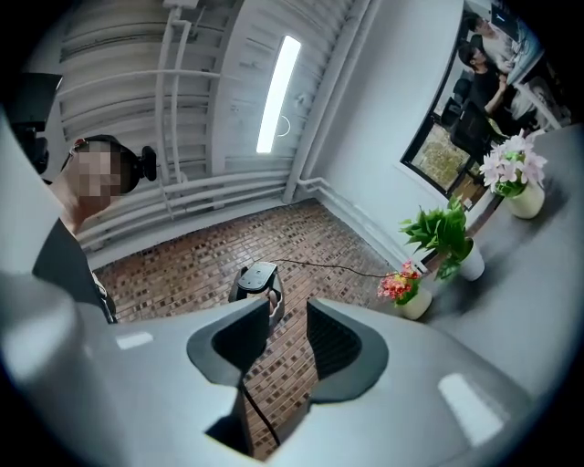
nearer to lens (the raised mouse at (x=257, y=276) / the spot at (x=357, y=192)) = raised mouse at (x=257, y=276)
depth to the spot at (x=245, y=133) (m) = 1.6
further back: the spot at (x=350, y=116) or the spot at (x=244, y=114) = spot at (x=350, y=116)
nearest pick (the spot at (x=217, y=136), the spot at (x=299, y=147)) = spot at (x=217, y=136)
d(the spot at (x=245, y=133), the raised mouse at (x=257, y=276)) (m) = 2.0
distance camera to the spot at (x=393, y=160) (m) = 1.6
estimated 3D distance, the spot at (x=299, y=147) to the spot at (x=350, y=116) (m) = 1.0
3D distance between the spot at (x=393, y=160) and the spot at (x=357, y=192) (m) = 0.8
